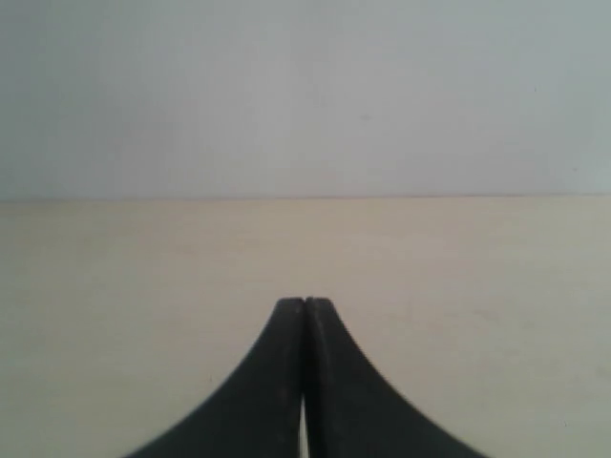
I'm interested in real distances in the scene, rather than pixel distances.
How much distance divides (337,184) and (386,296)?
0.832 feet

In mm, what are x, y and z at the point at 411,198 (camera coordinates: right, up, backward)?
(166, 14, -720)

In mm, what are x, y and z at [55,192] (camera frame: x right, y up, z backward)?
(-355, 23, -679)

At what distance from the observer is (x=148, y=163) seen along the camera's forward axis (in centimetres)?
66.7

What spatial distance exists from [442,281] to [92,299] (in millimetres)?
365

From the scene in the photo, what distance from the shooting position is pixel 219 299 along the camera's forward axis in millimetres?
475

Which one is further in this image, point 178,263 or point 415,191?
point 415,191

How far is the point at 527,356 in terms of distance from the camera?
1.354 ft

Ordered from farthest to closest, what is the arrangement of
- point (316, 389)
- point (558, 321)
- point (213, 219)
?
1. point (213, 219)
2. point (558, 321)
3. point (316, 389)

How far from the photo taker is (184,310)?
1.504ft

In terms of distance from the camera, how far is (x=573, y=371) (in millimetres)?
395

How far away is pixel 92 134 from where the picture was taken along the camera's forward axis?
2.115 feet

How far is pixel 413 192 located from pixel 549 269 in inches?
9.58

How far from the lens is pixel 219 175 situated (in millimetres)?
681

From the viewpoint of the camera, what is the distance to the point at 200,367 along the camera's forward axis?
39.2 centimetres

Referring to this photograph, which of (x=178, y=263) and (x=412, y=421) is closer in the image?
(x=412, y=421)

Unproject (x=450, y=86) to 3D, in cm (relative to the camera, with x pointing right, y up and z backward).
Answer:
(20.9, 17.4, -67.4)

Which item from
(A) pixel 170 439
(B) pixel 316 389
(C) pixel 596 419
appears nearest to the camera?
(A) pixel 170 439

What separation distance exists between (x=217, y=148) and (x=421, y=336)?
38.2 centimetres

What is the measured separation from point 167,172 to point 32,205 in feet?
0.619

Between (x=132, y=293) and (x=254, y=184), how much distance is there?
263 mm

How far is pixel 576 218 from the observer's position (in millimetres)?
665

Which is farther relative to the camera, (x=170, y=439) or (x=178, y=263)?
(x=178, y=263)
